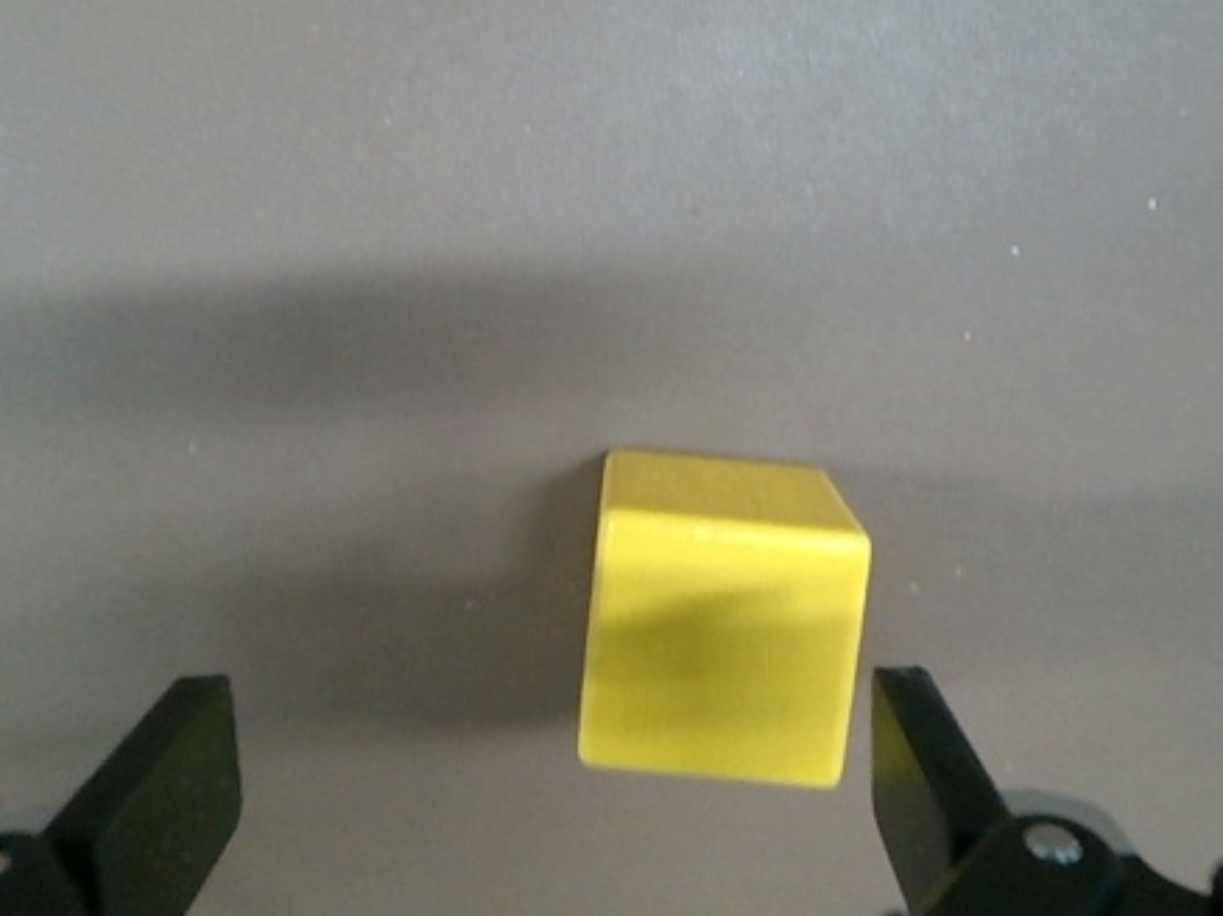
Prompt: the yellow cube at pixel column 727, row 607 broader than 110 millimetres
Response: No

Prompt: what is distance of the yellow cube at pixel column 727, row 607 to the camera
Report lengths in millimetres.
Response: 192 millimetres

